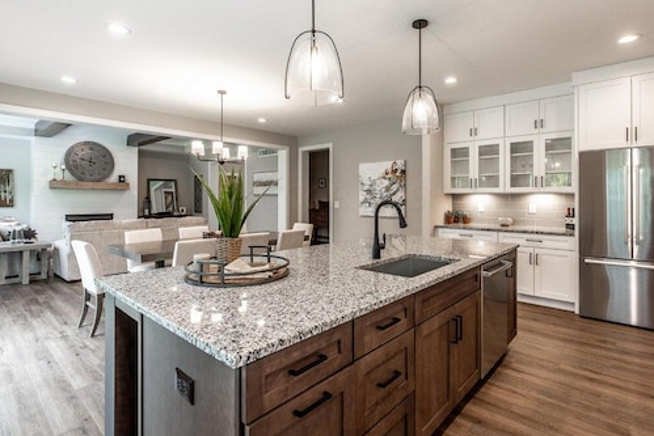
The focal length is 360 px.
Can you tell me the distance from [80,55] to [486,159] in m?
4.61

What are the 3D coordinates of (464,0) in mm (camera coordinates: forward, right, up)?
(2248, 920, 1453)

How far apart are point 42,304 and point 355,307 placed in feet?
15.3

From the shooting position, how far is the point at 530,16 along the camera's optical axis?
7.97ft

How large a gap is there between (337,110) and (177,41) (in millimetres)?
2625

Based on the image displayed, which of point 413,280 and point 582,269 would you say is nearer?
point 413,280

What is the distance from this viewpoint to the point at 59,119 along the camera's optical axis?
450cm

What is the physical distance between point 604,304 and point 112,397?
4126 mm

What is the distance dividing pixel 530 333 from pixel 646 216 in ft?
5.03

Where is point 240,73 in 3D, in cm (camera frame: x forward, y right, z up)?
(369, -90, 152)

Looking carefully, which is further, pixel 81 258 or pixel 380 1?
pixel 81 258

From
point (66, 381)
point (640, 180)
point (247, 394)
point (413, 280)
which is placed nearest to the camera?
point (247, 394)

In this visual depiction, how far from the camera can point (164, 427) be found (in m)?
1.33

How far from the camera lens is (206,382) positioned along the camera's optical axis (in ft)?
3.55

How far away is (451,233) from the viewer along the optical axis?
4627 millimetres

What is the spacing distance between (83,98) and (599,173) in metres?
6.02

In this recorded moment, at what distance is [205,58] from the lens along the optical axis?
3281mm

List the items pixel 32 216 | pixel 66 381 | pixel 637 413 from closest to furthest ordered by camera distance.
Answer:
1. pixel 637 413
2. pixel 66 381
3. pixel 32 216

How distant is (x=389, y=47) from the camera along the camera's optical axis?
2996mm

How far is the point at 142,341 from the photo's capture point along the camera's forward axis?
4.71 feet

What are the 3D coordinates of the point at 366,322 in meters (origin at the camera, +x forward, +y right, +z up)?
(1.35, 0.15, -0.39)

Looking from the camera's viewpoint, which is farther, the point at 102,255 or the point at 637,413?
the point at 102,255

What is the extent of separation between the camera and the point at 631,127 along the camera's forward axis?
3291mm
